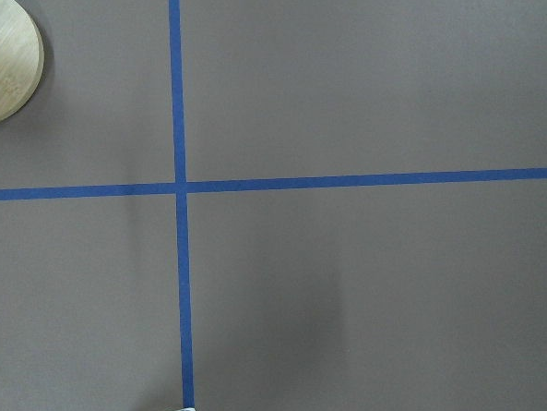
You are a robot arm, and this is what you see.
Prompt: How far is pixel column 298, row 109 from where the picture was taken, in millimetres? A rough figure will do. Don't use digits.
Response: Three hundred ninety-seven millimetres.

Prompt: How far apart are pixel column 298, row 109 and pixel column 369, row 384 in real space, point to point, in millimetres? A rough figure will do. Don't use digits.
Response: Two hundred sixty millimetres.

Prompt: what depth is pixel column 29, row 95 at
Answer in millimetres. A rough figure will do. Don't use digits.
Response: Three hundred seventy-seven millimetres.

